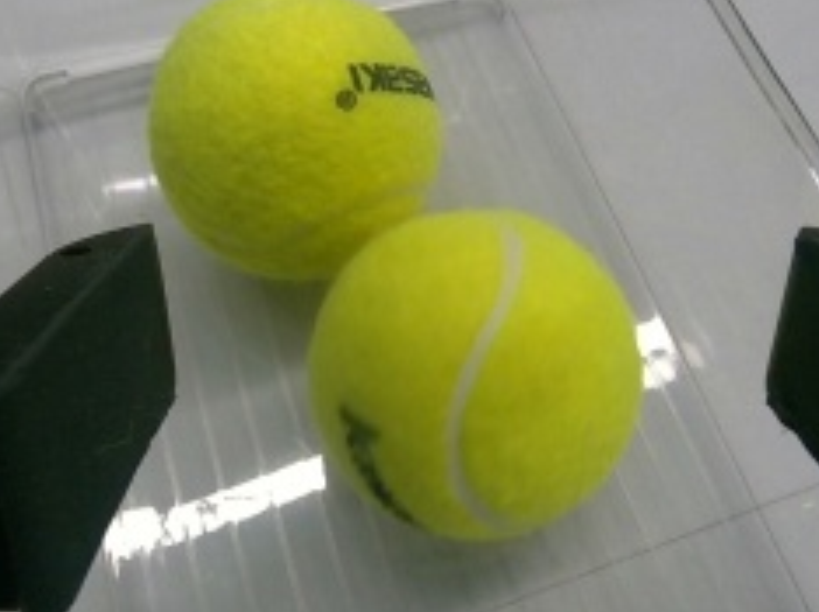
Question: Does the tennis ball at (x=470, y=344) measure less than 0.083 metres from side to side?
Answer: Yes.

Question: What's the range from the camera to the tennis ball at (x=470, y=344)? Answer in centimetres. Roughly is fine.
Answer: Approximately 13 centimetres.

